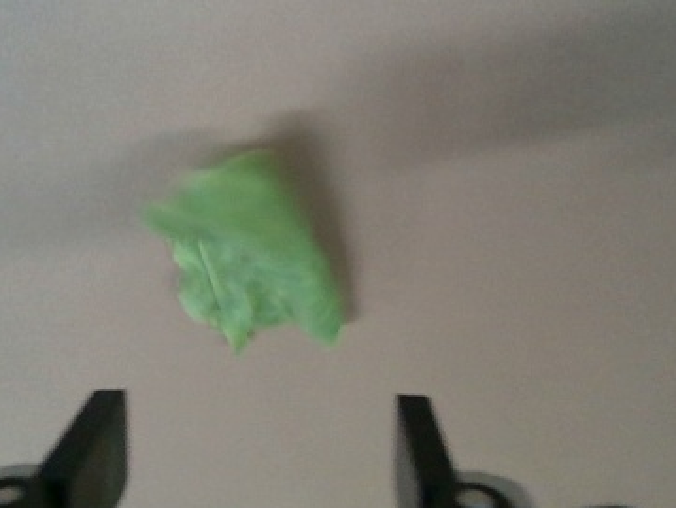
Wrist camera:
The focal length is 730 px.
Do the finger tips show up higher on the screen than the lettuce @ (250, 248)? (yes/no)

No.

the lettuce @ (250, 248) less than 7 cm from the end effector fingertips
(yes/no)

No.

